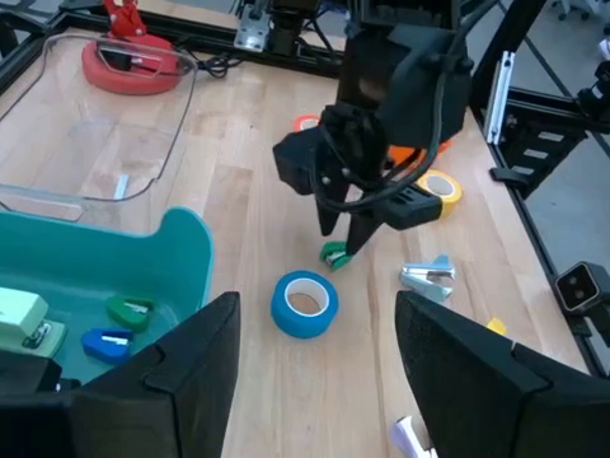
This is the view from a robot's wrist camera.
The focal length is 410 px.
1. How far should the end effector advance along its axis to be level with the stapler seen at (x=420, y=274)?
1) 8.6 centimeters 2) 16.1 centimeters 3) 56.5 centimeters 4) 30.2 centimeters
4)
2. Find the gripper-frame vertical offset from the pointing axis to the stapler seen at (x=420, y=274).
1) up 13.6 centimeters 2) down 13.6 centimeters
2)
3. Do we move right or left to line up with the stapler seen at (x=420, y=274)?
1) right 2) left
1)
